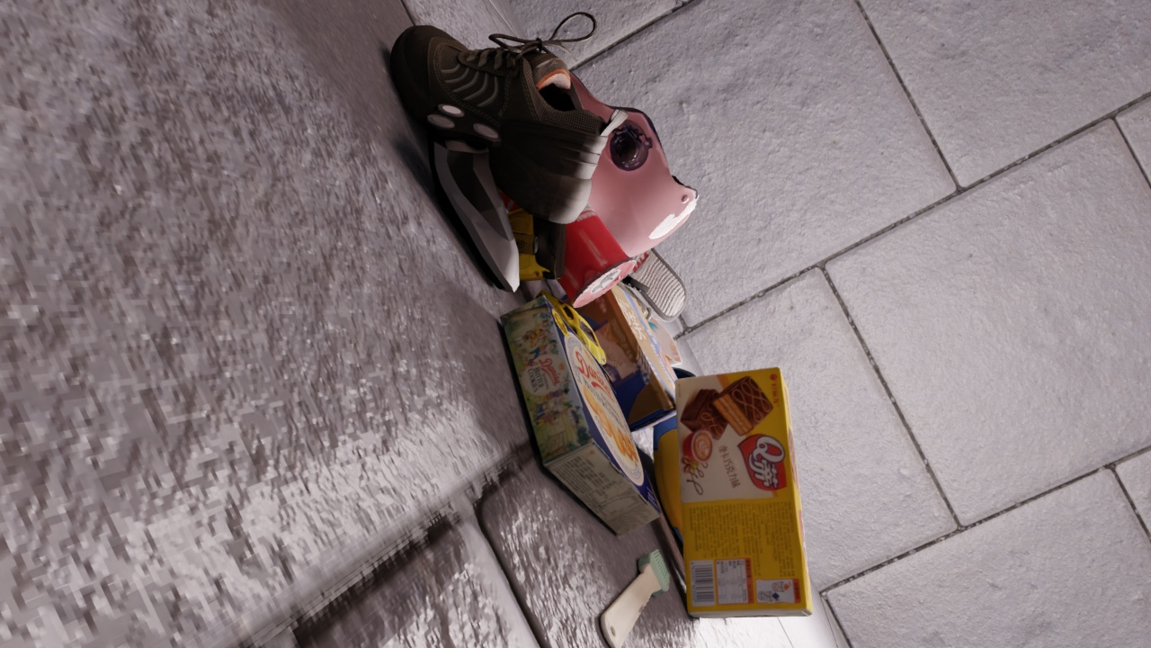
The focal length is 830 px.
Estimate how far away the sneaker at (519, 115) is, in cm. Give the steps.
Edge pixels: (401, 34), (589, 193)
Actual size across the line of sight ≈ 20.5 cm
Size in the image = √((589 - 401)² + (193 - 34)²) = 246 px
Distance = focal length × actual size / size in the image = 830 × 20.5 / 246 = 69.2 cm
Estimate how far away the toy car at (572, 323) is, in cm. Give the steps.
Edge pixels: (541, 291), (606, 362)
Actual size across the line of sight ≈ 8.9 cm
Size in the image = √((606 - 541)² + (362 - 291)²) = 96 px
Distance = focal length × actual size / size in the image = 830 × 8.9 / 96 = 76.9 cm
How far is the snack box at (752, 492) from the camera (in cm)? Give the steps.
Edge pixels: (733, 372), (750, 616)
Actual size across the line of sight ≈ 23.8 cm
Size in the image = √((750 - 733)² + (616 - 372)²) = 245 px
Distance = focal length × actual size / size in the image = 830 × 23.8 / 245 = 80.6 cm
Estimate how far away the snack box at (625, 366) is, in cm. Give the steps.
Edge pixels: (611, 288), (667, 417)
Actual size across the line of sight ≈ 15.8 cm
Size in the image = √((667 - 611)² + (417 - 288)²) = 141 px
Distance = focal length × actual size / size in the image = 830 × 15.8 / 141 = 93.0 cm
